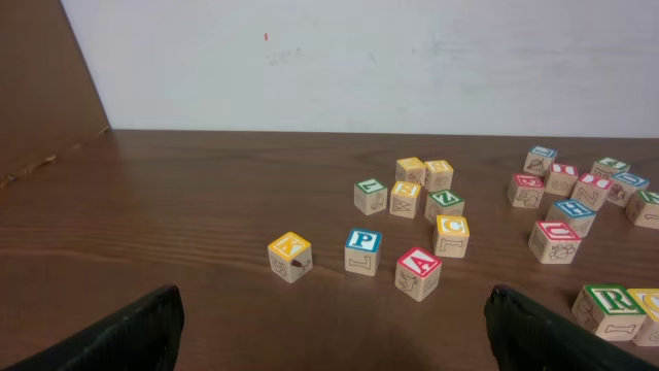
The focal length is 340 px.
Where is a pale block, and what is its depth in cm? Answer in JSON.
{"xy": [369, 189], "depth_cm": 39.4}
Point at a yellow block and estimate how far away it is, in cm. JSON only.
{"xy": [289, 245], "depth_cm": 31.4}
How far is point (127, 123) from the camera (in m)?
0.669
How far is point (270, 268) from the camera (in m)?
0.331
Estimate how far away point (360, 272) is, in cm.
32.1
